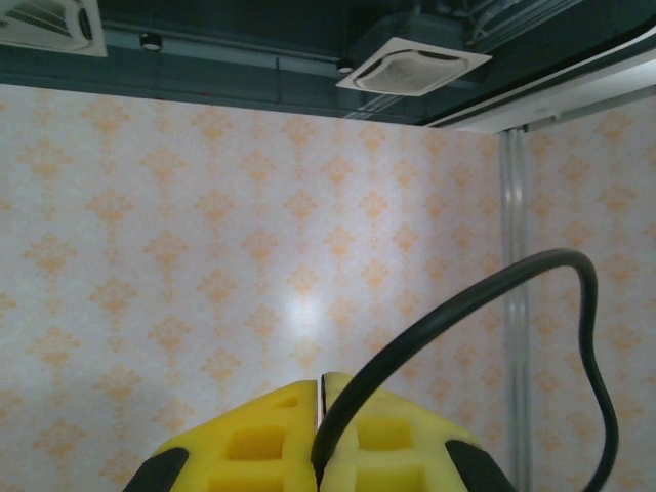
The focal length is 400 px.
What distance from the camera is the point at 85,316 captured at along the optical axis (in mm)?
543

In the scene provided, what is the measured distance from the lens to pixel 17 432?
1.678 feet

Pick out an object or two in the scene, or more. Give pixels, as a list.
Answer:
- black cable [492,292]

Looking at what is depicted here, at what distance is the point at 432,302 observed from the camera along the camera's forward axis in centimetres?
79.5

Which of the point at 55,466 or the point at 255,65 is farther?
the point at 255,65

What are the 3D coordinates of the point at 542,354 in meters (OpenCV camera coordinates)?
(0.459, 0.224, 0.836)

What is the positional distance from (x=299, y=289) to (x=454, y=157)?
0.419 metres

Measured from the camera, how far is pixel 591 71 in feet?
9.272

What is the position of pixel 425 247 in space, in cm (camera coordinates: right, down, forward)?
(20.1, 0.1, 78.8)

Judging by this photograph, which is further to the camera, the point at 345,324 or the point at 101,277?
the point at 345,324

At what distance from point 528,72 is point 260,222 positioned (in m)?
3.380

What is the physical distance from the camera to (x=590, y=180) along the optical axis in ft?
2.395

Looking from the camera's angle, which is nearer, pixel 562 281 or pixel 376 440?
pixel 376 440

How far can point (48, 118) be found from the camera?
518 mm

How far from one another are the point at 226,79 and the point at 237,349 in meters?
2.734

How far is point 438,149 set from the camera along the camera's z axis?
0.797 meters

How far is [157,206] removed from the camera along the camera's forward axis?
58.0 centimetres

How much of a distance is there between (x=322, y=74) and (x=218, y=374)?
3085mm
